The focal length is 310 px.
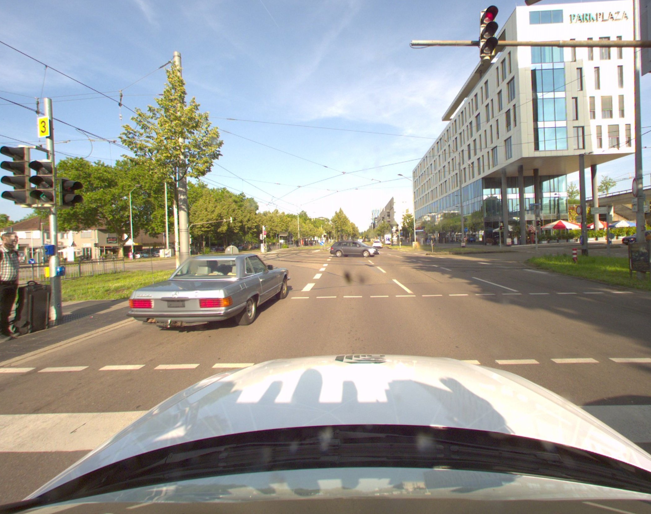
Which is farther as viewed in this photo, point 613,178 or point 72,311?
point 613,178

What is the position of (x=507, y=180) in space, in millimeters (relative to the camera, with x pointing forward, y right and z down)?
(39033, 25066, -10264)

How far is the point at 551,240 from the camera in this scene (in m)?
36.8

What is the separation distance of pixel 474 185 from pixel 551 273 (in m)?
43.3

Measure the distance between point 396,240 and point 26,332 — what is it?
56.0 meters

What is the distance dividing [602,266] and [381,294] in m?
10.6

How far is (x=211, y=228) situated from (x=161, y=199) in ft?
31.3

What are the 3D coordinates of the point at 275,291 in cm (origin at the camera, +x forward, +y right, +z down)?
(746, -113, 81)

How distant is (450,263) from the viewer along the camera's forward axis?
16.6 metres

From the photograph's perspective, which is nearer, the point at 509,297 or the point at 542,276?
the point at 509,297

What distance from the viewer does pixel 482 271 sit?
12.4 metres

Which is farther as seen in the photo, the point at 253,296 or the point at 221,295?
the point at 253,296

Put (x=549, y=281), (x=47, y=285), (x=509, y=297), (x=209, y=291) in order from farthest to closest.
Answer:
(x=549, y=281) > (x=509, y=297) > (x=47, y=285) > (x=209, y=291)

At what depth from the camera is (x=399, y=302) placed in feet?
23.5

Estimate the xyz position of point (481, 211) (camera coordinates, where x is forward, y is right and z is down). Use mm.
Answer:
(46647, 25305, -7243)

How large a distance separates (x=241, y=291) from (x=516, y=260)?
58.1 feet

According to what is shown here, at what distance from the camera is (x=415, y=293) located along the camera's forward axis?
26.9 ft

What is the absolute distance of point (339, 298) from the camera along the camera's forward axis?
8.02 metres

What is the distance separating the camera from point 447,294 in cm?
794

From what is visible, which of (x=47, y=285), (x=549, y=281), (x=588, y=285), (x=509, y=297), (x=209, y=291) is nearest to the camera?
(x=209, y=291)

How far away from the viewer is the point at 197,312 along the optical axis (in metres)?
4.73

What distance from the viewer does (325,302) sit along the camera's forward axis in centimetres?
751

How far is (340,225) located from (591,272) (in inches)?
2243
